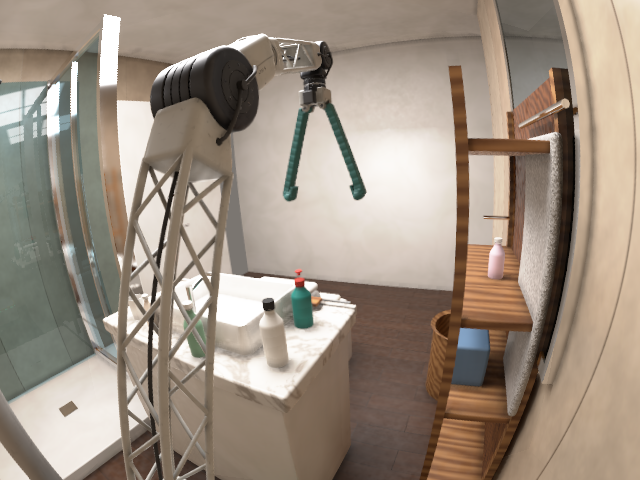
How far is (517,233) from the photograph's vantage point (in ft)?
3.637

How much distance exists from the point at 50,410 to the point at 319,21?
3.479m

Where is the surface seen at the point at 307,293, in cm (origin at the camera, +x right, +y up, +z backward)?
(-4.1, -17.4, -99.3)

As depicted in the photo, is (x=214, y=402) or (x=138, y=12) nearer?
(x=214, y=402)

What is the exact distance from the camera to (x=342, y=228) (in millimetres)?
3336

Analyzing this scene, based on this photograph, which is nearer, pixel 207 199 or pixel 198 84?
pixel 198 84

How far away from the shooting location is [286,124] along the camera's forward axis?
10.826 feet

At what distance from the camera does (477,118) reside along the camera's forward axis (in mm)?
2456

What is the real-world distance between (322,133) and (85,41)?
243.3 cm

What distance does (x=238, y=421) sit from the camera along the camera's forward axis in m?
0.840

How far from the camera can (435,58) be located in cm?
245.6

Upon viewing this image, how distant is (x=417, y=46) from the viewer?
2.490m

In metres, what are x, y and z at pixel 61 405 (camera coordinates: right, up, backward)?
(-1.691, -1.083, -1.310)

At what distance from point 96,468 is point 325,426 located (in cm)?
130.1

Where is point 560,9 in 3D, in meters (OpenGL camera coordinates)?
(0.486, 0.466, -0.362)

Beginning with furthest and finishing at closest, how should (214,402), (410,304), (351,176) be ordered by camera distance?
1. (410,304)
2. (214,402)
3. (351,176)

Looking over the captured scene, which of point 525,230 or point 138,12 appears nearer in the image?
point 525,230

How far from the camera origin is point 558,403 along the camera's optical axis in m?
0.486

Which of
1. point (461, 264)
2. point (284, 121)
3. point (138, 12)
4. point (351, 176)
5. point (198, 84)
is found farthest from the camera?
point (284, 121)

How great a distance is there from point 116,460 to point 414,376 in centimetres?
186.2

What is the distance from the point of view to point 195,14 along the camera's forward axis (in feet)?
5.492

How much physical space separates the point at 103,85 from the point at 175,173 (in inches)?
50.46

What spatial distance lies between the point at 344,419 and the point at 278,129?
303.6 cm
